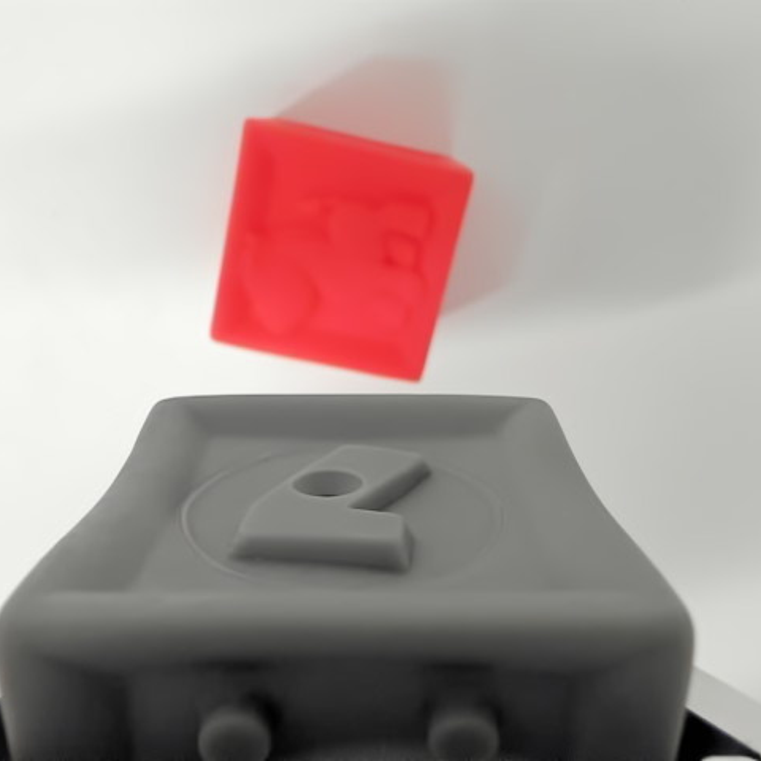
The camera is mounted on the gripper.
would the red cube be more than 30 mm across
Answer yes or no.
yes
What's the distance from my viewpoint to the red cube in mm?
around 189 mm
